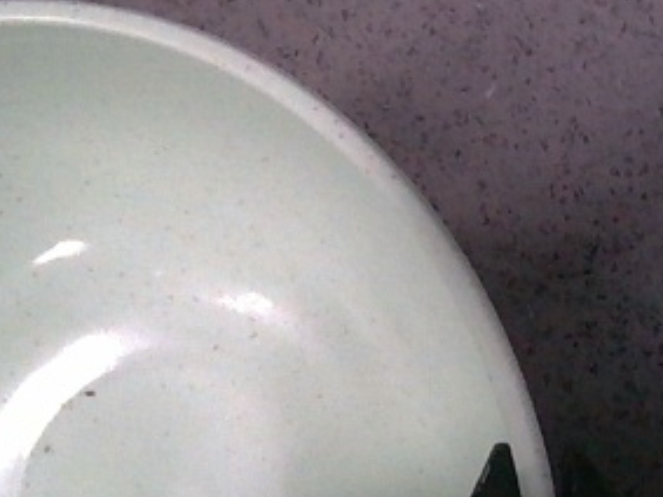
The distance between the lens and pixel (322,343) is 14 cm.
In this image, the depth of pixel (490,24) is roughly 26 cm.
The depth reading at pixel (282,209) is 13 cm.
